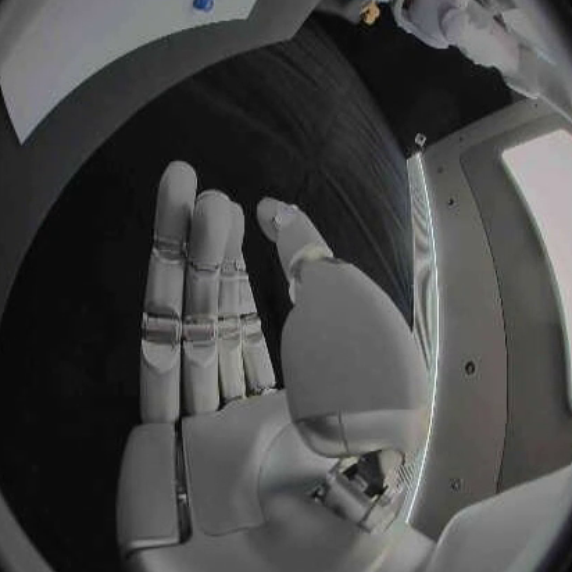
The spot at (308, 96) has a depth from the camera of 87 centimetres.
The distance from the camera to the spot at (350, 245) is 83 centimetres.
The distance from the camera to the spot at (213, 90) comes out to 51 centimetres.
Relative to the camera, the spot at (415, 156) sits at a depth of 210 centimetres.
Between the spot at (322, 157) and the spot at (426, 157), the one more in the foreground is the spot at (322, 157).
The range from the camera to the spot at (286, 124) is 71 centimetres.
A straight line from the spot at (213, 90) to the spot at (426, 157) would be 276 centimetres long.
